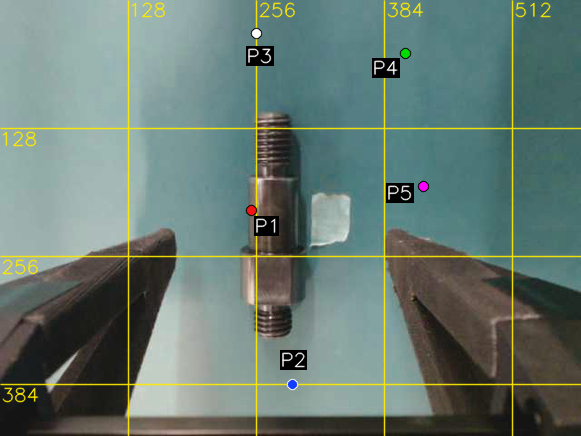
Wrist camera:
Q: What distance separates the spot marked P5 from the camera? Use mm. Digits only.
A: 177
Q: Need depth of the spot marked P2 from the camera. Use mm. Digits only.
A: 191
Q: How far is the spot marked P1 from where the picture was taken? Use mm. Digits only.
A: 169
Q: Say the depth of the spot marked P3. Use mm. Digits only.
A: 165
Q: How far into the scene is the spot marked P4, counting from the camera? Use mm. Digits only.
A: 167
